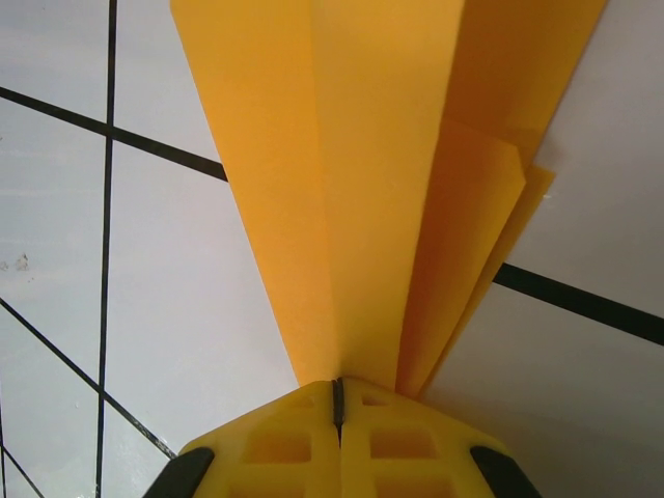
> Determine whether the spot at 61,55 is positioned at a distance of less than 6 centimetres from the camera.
No.
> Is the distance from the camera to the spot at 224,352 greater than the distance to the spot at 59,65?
No.
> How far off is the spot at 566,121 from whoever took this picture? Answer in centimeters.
~6.2 centimetres.
